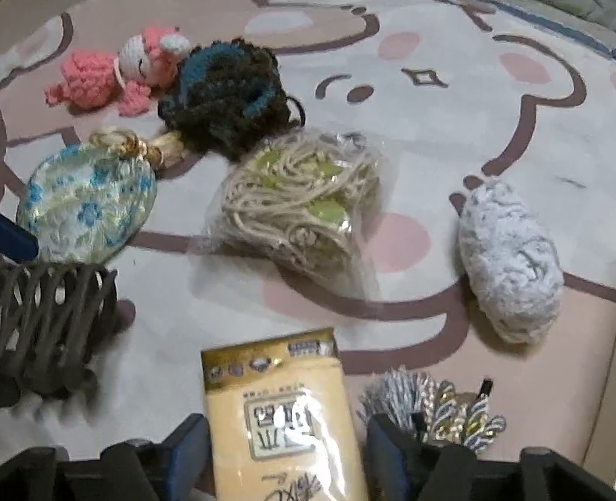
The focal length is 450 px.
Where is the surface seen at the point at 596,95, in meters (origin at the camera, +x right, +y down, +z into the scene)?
(0.236, -0.136, 0.304)

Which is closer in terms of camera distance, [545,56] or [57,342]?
[57,342]

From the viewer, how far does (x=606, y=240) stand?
0.23 m

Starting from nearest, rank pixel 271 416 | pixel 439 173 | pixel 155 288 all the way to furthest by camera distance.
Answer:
1. pixel 271 416
2. pixel 155 288
3. pixel 439 173

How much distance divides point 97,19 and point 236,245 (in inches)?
15.25

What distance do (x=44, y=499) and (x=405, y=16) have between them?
0.42 meters

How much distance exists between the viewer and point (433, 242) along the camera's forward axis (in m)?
0.23

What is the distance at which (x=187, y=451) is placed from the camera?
0.10m

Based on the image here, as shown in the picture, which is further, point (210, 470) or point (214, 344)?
point (214, 344)

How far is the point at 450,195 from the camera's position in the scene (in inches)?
9.68

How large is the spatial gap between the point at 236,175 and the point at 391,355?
4.53 inches

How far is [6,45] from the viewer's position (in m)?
0.45

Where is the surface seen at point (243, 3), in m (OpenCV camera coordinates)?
(-0.064, -0.260, 0.421)

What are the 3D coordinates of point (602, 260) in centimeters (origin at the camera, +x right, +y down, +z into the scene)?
(16.6, 0.0, 21.8)

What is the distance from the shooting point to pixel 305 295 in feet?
0.68

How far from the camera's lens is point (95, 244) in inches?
8.65

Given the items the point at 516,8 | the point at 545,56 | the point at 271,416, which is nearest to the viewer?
the point at 271,416

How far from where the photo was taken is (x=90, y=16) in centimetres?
41.9

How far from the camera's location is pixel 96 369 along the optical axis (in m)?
0.19

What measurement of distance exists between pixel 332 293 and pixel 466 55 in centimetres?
24.9

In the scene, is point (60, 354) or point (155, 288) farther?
point (155, 288)

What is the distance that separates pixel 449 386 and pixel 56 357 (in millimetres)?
154

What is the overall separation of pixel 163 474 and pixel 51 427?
0.416ft
